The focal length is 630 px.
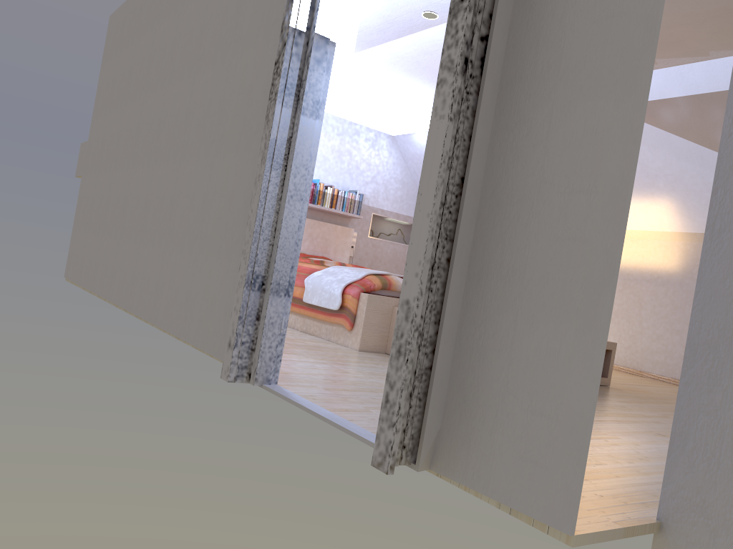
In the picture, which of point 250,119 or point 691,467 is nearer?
point 691,467

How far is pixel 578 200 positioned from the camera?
1.40 meters

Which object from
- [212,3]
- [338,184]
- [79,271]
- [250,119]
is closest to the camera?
[250,119]

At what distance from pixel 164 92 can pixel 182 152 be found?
0.69 m

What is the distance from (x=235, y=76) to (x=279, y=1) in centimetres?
46

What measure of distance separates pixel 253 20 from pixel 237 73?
0.85 ft

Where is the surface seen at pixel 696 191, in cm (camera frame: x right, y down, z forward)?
(268, -68, 517)

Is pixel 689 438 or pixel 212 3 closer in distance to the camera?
pixel 689 438

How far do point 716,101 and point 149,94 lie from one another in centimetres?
402

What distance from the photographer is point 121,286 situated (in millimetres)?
4197

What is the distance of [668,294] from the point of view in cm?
559

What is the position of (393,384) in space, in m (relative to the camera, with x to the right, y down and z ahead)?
(0.07, 0.27, 1.55)

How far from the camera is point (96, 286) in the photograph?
471 cm

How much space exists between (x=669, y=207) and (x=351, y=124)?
11.6ft

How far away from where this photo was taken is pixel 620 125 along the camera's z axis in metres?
1.34

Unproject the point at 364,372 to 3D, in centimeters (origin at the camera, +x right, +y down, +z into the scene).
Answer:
(-1, 48, 309)

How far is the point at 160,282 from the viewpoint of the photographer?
357cm

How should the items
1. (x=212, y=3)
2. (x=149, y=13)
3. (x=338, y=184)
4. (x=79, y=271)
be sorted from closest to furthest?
(x=212, y=3)
(x=149, y=13)
(x=79, y=271)
(x=338, y=184)

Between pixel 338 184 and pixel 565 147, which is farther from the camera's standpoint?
pixel 338 184

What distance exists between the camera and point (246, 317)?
2.31 meters

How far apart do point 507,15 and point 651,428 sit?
2069 mm

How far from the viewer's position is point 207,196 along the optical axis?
319cm

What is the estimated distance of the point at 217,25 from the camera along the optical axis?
3428 mm
